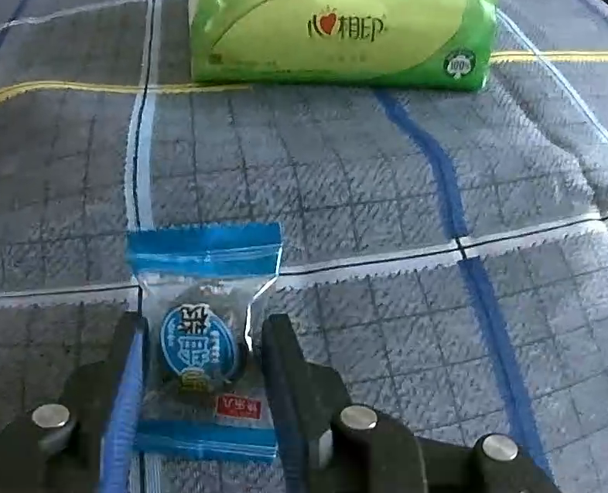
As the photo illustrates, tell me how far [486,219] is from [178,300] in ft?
0.346

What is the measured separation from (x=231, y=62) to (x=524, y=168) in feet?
0.407

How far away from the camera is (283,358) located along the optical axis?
0.320 feet

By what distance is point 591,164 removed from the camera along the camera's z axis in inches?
6.80

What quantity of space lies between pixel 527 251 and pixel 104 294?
137 millimetres

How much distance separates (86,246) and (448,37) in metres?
0.158

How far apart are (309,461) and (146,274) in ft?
0.202

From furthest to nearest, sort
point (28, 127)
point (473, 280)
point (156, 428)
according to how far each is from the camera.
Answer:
point (28, 127)
point (473, 280)
point (156, 428)

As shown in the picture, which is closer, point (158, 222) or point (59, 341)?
point (59, 341)

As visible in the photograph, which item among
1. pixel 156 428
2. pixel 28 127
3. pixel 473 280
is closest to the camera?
pixel 156 428

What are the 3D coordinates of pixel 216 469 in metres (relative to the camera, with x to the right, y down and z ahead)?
(-0.020, 0.057, 0.110)

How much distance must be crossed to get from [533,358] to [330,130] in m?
0.110

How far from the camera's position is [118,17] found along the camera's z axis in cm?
24.3

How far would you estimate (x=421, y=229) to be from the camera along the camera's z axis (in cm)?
15.2

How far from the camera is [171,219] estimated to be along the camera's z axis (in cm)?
14.6

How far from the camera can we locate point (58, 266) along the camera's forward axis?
0.137 m

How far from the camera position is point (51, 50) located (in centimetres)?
22.1

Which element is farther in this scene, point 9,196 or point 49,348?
point 9,196

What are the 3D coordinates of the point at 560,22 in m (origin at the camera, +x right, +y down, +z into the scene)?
(0.174, -0.134, 0.250)

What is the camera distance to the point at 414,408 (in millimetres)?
122

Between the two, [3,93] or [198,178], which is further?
[3,93]

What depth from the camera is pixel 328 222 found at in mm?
150

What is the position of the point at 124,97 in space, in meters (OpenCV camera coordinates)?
(-0.070, -0.060, 0.173)
